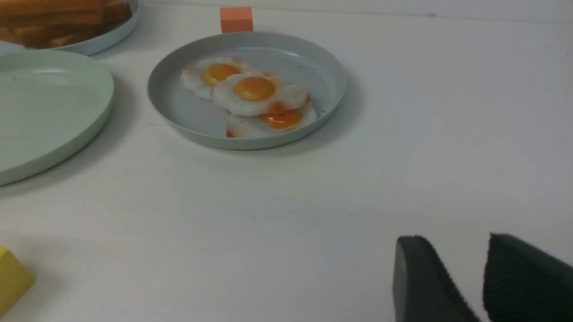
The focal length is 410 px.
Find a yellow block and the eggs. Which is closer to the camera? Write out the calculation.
Yellow block: pixel (11, 279), depth ≈ 23.7 cm
Eggs: pixel (255, 89), depth ≈ 37.5 cm
Comparison: 23.7 < 37.5
Closer: yellow block
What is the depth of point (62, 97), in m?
0.39
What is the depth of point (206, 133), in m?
0.35
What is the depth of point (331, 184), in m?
0.32
